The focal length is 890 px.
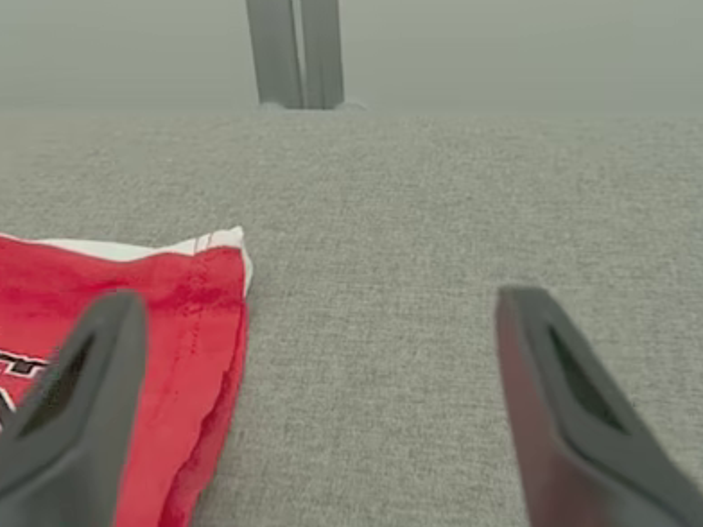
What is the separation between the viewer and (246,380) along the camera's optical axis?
26.3 centimetres

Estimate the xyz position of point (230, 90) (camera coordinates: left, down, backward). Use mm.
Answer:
(103, -149, -755)

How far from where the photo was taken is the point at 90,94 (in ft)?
2.550

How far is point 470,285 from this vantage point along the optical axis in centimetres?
29.7

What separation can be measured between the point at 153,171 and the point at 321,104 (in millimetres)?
385

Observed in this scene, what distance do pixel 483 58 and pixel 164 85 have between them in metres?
0.272

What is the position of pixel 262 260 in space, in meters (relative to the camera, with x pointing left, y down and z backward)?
(0.031, -0.001, -0.315)

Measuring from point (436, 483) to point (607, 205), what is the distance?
0.508 feet

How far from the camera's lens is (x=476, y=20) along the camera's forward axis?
69.1cm

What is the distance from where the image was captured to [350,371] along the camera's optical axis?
265mm

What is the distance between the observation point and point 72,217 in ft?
1.138

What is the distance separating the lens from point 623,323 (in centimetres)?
27.9

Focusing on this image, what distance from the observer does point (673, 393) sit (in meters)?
0.255

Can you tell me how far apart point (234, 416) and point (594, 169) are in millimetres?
193

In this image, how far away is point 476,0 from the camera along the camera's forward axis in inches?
26.84

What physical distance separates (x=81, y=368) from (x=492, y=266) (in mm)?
229

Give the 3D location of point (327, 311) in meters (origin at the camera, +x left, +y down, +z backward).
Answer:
(0.008, 0.015, -0.290)
